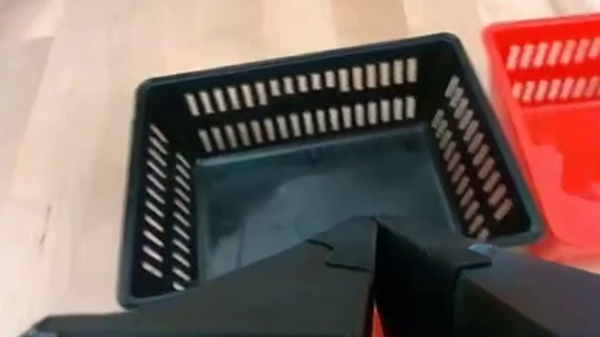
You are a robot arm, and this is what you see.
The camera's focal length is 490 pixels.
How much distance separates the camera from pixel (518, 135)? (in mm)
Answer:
around 206 mm
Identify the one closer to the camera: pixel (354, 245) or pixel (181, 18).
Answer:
pixel (354, 245)
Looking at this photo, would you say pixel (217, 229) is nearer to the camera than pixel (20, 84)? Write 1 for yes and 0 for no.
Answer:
1
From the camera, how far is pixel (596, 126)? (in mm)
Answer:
around 281 mm
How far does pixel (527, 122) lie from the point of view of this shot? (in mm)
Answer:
around 287 mm
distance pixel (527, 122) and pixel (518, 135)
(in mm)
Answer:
around 92 mm
